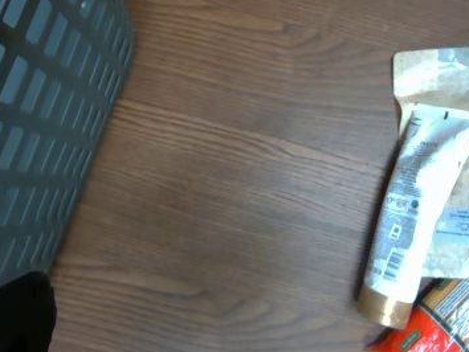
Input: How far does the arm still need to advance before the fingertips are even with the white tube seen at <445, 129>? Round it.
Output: About 30 centimetres
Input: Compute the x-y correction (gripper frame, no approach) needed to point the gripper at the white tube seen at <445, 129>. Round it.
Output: Right: 16 centimetres; down: 9 centimetres
